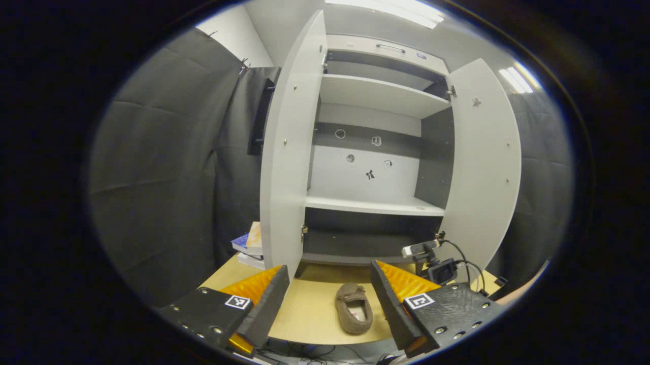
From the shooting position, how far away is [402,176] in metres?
0.694

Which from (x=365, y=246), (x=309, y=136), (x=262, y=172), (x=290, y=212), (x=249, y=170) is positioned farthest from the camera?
(x=249, y=170)

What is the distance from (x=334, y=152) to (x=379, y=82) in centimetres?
38.1

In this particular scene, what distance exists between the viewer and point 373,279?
120 mm

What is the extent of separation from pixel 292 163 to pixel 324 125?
482mm

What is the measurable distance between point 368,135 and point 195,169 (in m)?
0.995

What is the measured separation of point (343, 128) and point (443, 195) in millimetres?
514

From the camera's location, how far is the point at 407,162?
683mm

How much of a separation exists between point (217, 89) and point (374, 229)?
4.640 feet

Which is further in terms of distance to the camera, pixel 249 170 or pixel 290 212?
pixel 249 170

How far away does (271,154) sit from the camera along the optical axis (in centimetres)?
17.3

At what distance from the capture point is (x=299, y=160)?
31.0 centimetres

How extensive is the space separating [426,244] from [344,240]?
350 millimetres

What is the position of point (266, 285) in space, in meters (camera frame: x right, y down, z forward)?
(-0.047, 0.092, 0.099)

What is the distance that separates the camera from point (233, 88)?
89.6 cm

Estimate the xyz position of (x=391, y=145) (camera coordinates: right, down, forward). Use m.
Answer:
(0.298, -0.198, 0.674)

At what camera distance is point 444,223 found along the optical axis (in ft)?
1.412

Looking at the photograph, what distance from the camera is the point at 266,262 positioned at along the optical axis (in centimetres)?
19.3

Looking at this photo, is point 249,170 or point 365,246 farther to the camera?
point 249,170

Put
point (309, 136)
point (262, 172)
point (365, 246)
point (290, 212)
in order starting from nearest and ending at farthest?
point (262, 172), point (290, 212), point (309, 136), point (365, 246)

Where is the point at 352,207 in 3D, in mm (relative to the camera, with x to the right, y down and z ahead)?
(74, 75, 439)

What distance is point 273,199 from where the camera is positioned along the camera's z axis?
0.629ft

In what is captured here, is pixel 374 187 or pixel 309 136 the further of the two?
pixel 374 187
